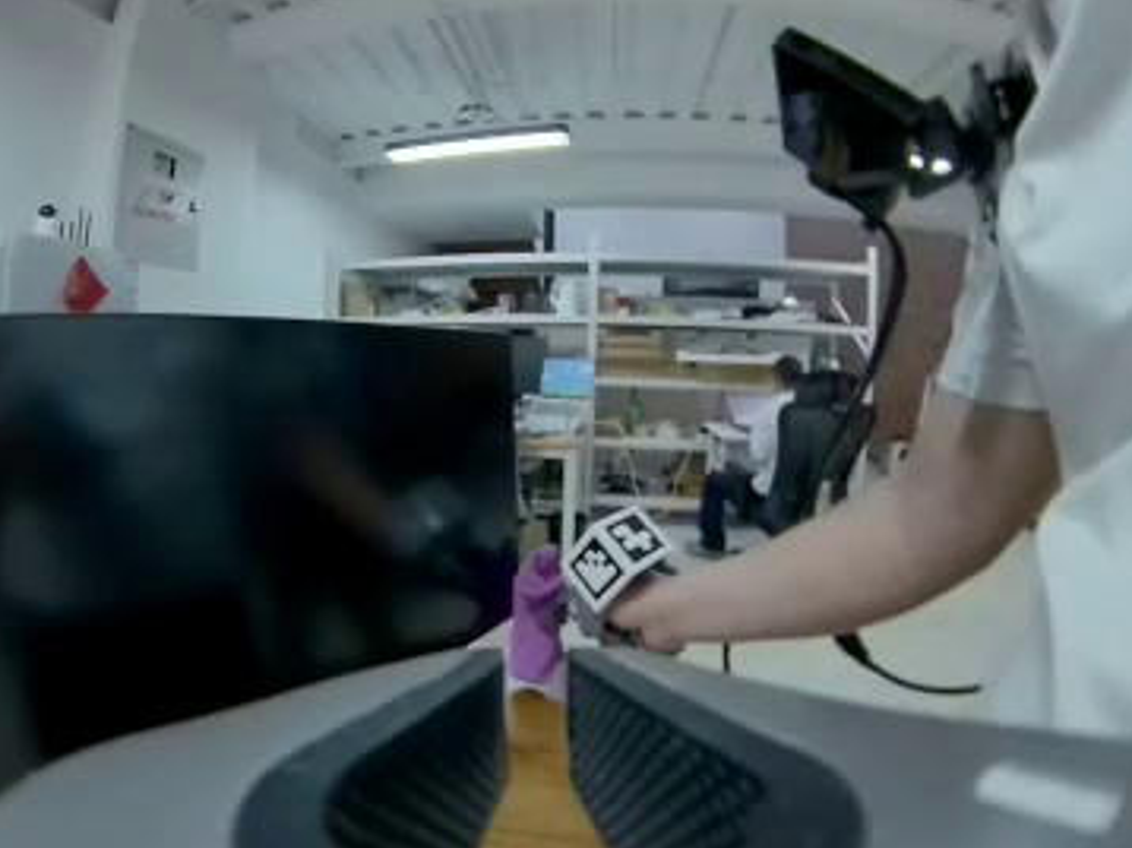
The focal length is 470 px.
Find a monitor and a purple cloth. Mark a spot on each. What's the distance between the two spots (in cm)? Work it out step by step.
Monitor: pixel (83, 533), depth ≈ 23.0 cm
Purple cloth: pixel (539, 583), depth ≈ 58.1 cm
Gap in the image plane ≈ 32.7 cm
Depth gap = 58.1 − 23.0 = 35.1 cm
Distance = √(gap in the image plane² + depth gap²) = √(32.7² + 35.1²) = 48.0 cm
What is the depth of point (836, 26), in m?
1.597
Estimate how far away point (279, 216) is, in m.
2.647
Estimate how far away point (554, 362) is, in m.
2.609
